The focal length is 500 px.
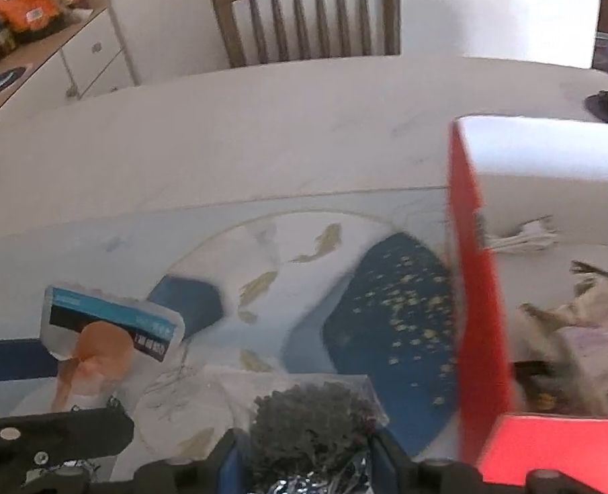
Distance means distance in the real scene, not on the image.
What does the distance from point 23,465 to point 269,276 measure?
268mm

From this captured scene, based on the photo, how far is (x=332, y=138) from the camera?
510mm

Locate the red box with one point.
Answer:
(475,335)

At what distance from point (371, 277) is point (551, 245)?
148 mm

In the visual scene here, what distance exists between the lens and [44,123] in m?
0.690

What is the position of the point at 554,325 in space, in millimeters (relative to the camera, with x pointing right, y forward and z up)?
(153, 275, -44)

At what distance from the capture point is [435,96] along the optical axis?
0.551 metres

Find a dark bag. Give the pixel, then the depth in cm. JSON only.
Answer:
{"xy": [308, 442], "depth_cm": 12.9}

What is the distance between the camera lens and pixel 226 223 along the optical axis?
435 mm

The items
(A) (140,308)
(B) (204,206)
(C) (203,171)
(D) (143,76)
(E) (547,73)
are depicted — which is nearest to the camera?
(A) (140,308)

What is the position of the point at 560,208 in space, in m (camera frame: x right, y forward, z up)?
(0.191, 0.340, 0.034)

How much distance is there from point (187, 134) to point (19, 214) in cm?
21.6

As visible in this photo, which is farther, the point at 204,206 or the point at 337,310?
the point at 204,206

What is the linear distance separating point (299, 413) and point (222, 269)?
0.885ft

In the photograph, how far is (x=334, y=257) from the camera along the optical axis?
1.267 feet

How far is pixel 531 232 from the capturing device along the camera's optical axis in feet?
1.134

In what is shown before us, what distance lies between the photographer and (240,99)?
0.603 metres

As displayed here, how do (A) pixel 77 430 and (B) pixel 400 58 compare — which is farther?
(B) pixel 400 58

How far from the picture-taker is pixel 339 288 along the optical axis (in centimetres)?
36.2
